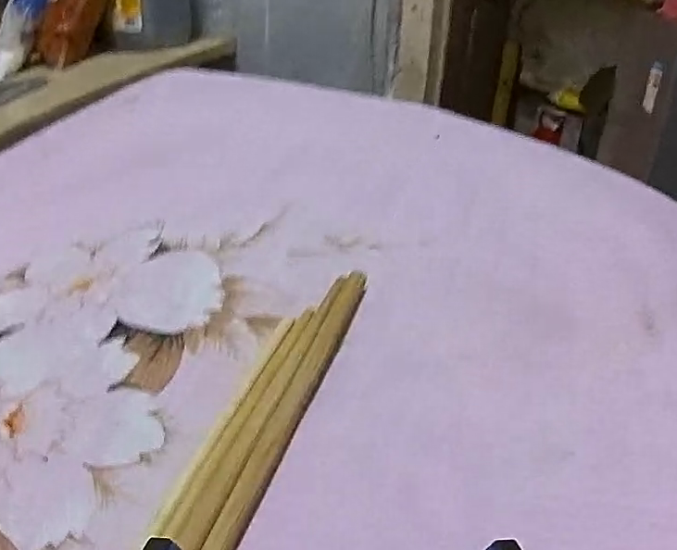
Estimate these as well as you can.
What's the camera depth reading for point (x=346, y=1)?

63.5 centimeters

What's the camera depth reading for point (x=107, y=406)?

16.9 centimeters

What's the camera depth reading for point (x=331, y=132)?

36.5 centimeters

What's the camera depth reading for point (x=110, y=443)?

15.8 centimeters

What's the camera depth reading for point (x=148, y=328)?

20.0 centimeters

